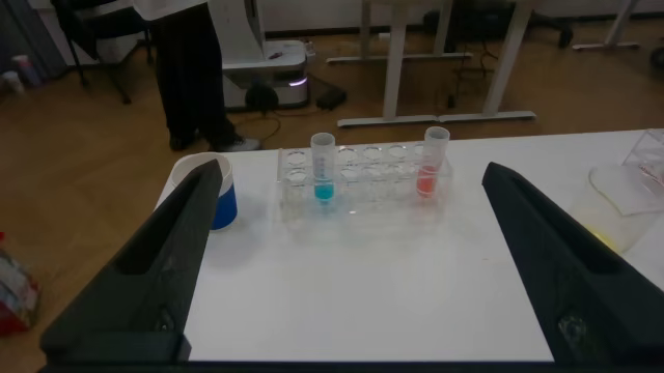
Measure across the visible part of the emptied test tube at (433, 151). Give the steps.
Physical span: about 10.1 cm
Edges: (423, 196), (439, 126)
Span in pixels = sqrt((439 - 423)^2 + (196 - 126)^2) = 72 px
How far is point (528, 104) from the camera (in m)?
2.128
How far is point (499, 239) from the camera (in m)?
0.448
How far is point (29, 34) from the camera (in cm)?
238.4
